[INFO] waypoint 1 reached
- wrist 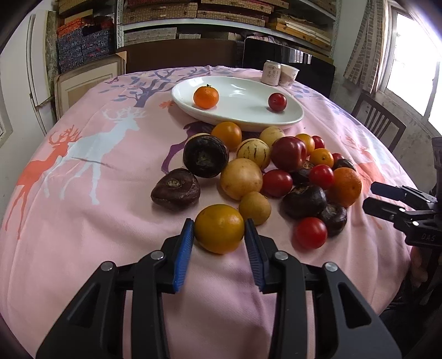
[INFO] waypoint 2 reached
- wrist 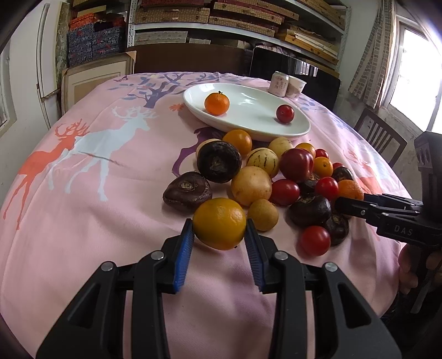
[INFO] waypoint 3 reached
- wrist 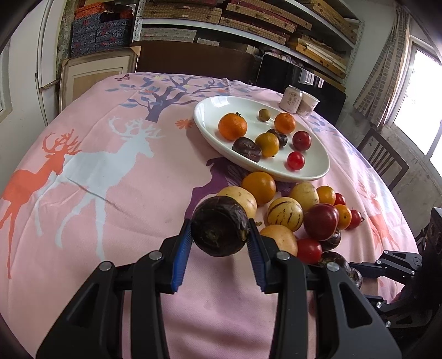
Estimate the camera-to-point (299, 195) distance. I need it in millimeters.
181 millimeters

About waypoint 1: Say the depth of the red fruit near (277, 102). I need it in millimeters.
296 millimeters

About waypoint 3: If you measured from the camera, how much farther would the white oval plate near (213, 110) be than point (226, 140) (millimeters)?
43 millimeters

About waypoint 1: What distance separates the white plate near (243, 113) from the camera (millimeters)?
291 millimeters

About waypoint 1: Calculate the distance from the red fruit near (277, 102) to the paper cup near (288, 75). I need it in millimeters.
324 millimeters

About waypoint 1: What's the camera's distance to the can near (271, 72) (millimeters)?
480 millimeters

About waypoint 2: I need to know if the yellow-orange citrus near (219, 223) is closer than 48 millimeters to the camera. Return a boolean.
False

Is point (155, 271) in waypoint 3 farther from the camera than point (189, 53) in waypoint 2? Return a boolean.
False

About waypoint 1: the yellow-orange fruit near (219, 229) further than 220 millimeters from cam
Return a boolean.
False

